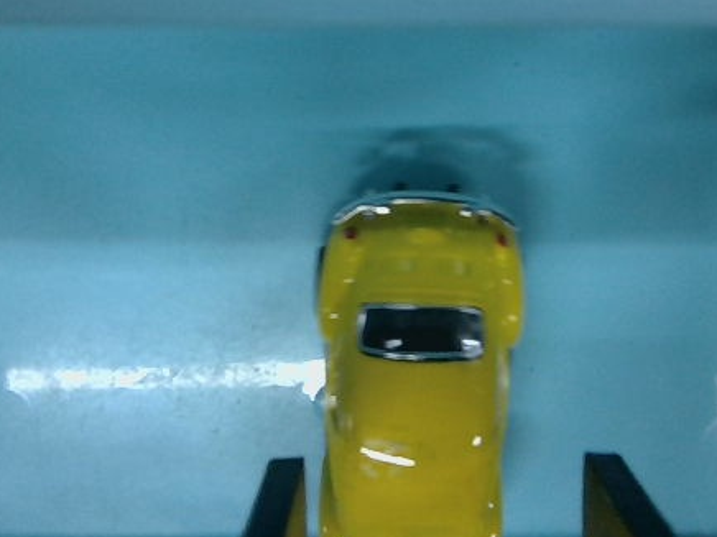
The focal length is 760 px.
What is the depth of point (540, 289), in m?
0.191
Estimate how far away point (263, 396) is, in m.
0.201
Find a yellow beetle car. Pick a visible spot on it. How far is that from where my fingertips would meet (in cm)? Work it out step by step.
Where the fingertips would meet: at (444, 500), depth: about 16.0 cm
Yellow beetle car: at (421, 268), depth: about 15.5 cm
Forward = object depth - fingertip depth = 15.5 - 16.0 = -0.5 cm
Right of the fingertips: about -0.5 cm
Down from the fingertips: about -4.9 cm
Distance = sqrt(forward^2 + right^2 + down^2) = sqrt((-0.5)^2 + (-0.5)^2 + (-4.9)^2) = 5.0 cm
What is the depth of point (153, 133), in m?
0.170
